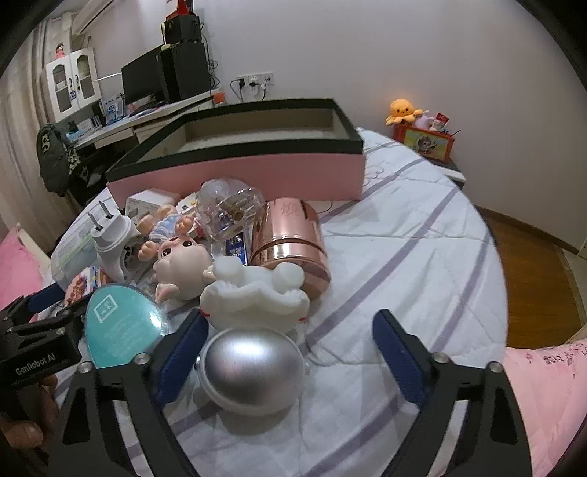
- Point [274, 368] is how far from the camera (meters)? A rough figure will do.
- That's 0.08 meters.
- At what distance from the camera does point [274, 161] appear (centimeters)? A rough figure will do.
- Roughly 18 centimeters.
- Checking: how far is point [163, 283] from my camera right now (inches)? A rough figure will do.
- It's 5 inches away.
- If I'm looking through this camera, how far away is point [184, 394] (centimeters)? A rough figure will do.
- Depth: 9 centimeters.
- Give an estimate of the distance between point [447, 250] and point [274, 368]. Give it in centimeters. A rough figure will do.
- approx 16 centimeters
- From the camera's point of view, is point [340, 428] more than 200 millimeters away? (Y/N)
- N.
